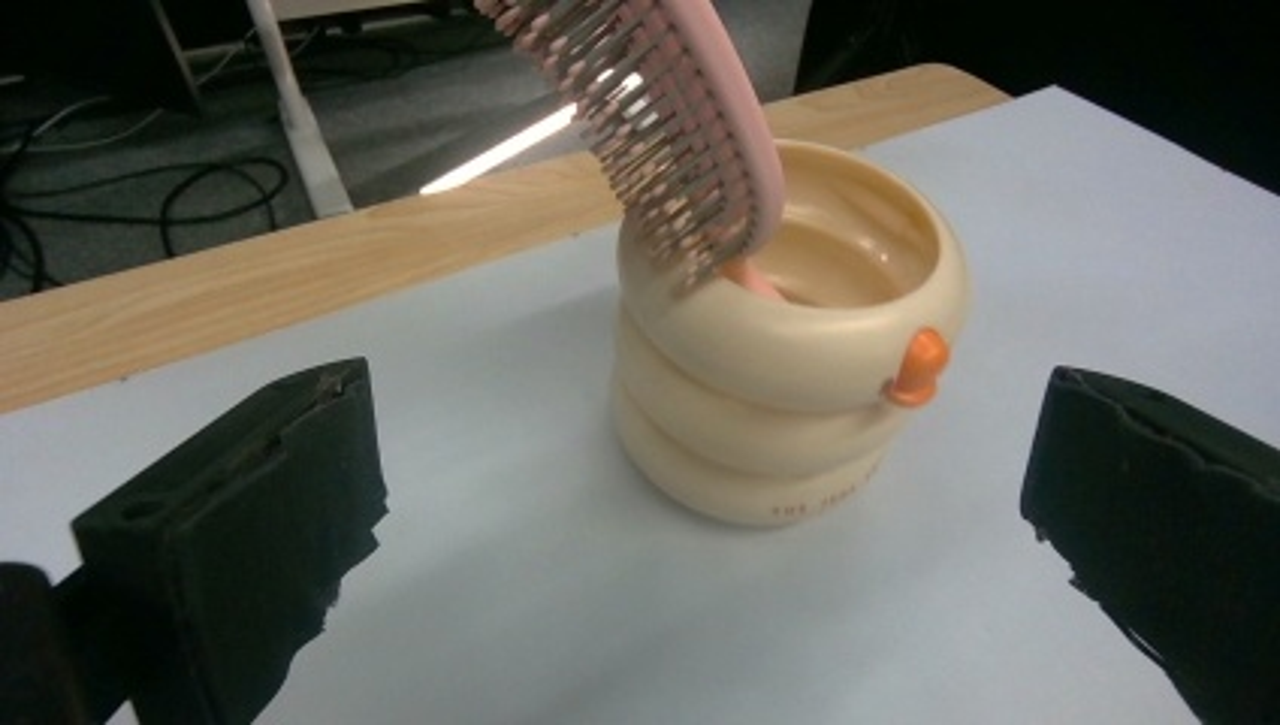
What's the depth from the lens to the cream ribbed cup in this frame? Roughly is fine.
182 millimetres.
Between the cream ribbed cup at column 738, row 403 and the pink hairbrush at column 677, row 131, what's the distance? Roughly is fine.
79 millimetres.
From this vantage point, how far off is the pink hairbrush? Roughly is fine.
132 millimetres.
